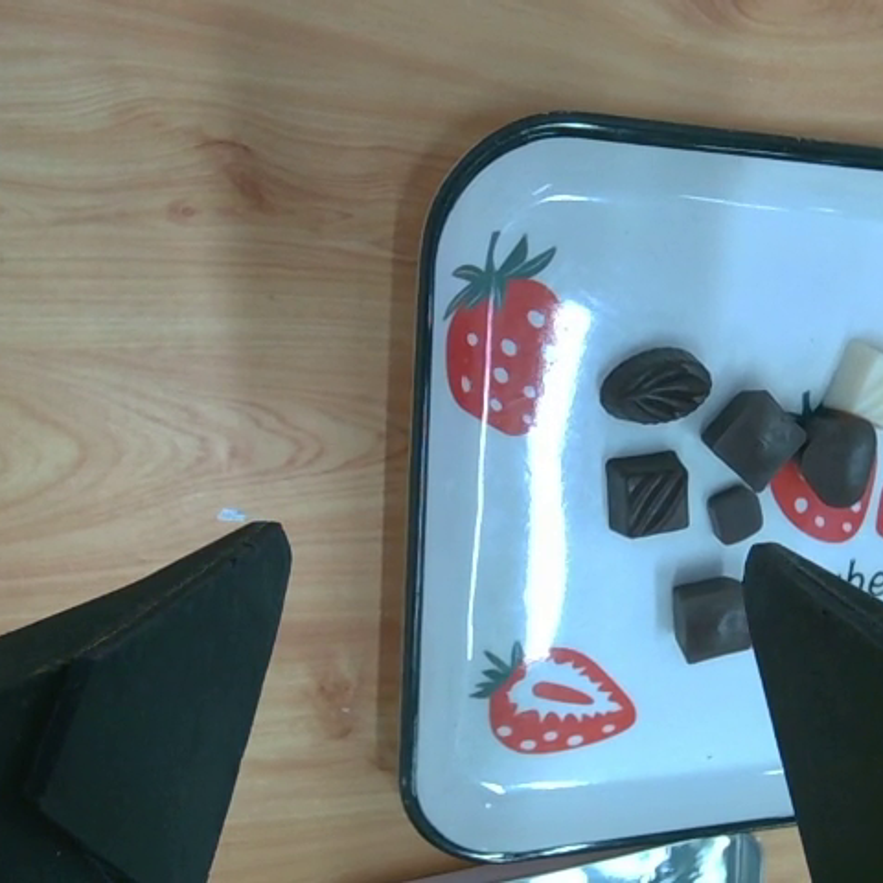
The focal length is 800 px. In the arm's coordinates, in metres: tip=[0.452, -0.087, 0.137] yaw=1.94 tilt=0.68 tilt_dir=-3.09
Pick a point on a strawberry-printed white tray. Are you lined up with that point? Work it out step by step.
Strawberry-printed white tray: pixel (630, 238)
Going straight down, the gripper lands at: (433, 428)
Offset right in the image ≈ 0.064 m
Offset up in the image ≈ 0.061 m
Image right, in the arm's axes = (cos(yaw), sin(yaw)) = (cos(1.94), sin(1.94)) = (-0.361, 0.933)
Image up, in the arm's axes = (-sin(yaw), cos(yaw)) = (-0.933, -0.361)
Move = offset right × image right + offset up × image up = 0.064 × (-0.361, 0.933) + 0.061 × (-0.933, -0.361) = (-0.080, 0.038) m
Goal = tip + move = (0.452, -0.087) + (-0.080, 0.038) = (0.372, -0.049) m
Length of the move = √((-0.080)² + 0.038²) = 0.089 m
Lined up (within 0.02 m)? 0.089 ≥ 0.02, so no
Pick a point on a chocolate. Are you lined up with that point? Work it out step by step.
Chocolate: pixel (655, 387)
Going straight down, the gripper lands at: (433, 428)
Offset right in the image ≈ 0.072 m
Offset up in the image ≈ 0.013 m
Image right, in the arm's axes = (cos(yaw), sin(yaw)) = (cos(1.94), sin(1.94)) = (-0.361, 0.933)
Image up, in the arm's axes = (-sin(yaw), cos(yaw)) = (-0.933, -0.361)
Move = offset right × image right + offset up × image up = 0.072 × (-0.361, 0.933) + 0.013 × (-0.933, -0.361) = (-0.038, 0.062) m
Goal = tip + move = (0.452, -0.087) + (-0.038, 0.062) = (0.414, -0.025) m
Length of the move = √((-0.038)² + 0.062²) = 0.073 m
Lined up (within 0.02 m)? 0.073 ≥ 0.02, so no
